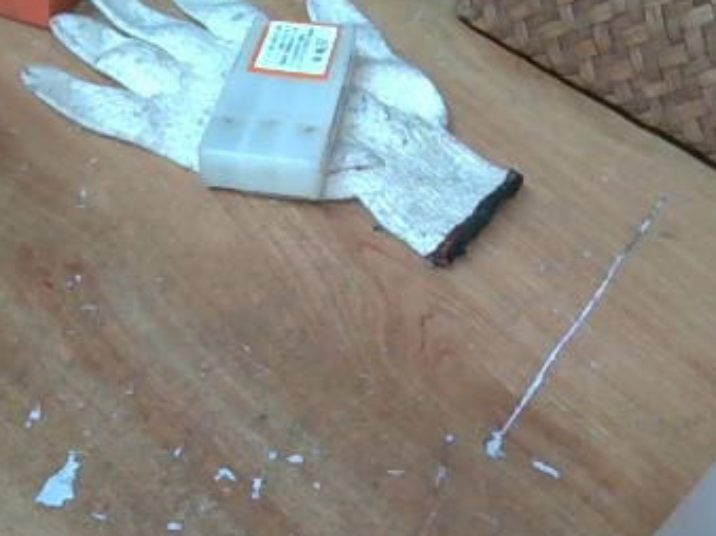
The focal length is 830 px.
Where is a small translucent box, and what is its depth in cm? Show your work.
Position in the image: (274, 123)
Opposite edges: (222, 93), (335, 121)
Apparent size = √((335 - 222)² + (121 - 93)²) = 116 px
Real size ≈ 4.9 cm
Depth = focal length × real size / apparent size = 830 × 4.9 / 116 = 35.1 cm
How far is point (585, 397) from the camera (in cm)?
30.4
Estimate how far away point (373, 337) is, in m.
0.301
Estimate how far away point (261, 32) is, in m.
0.364
